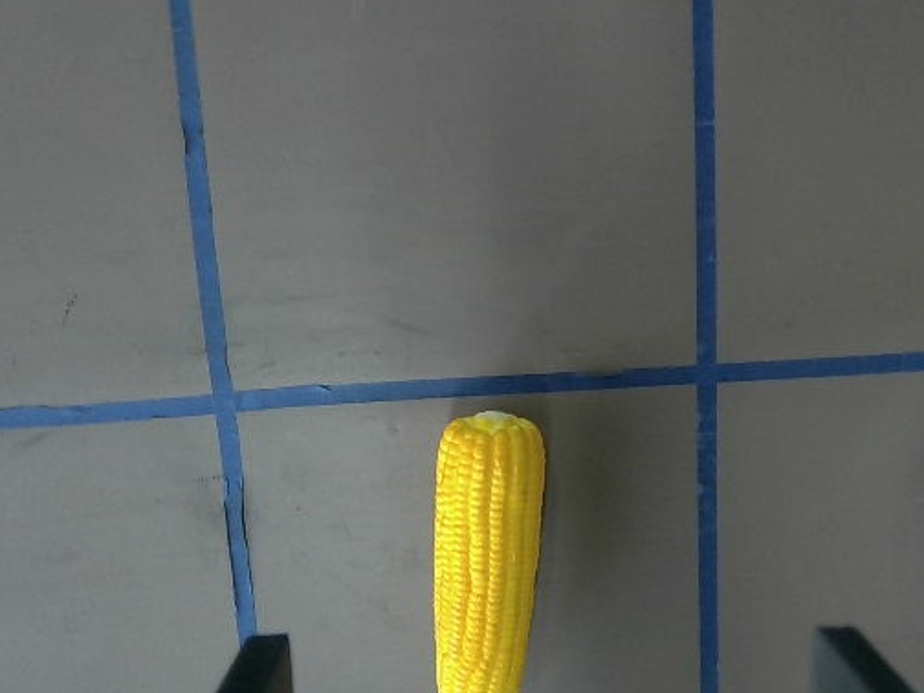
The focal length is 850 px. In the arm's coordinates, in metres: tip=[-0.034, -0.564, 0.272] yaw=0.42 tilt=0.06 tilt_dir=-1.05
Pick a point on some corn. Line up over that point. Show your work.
Corn: pixel (492, 462)
Spot straight below the gripper: (499, 374)
Error right in the image ≈ -0.005 m
Error up in the image ≈ -0.033 m
Image right, in the arm's axes = (cos(yaw), sin(yaw)) = (cos(0.42), sin(0.42)) = (0.913, 0.408)
Image up, in the arm's axes = (-sin(yaw), cos(yaw)) = (-0.408, 0.913)
Move = error right * image right + error up * image up = -0.005 * (0.913, 0.408) + (-0.033) * (-0.408, 0.913) = (0.009, -0.032) m
New position = tip + move = (-0.034, -0.564) + (0.009, -0.032) = (-0.025, -0.596) m
Length of the move = sqrt(0.009^2 + (-0.032)^2) = 0.033 m
Lined up before moving (within 0.02 m)? 0.033 >= 0.02, so no
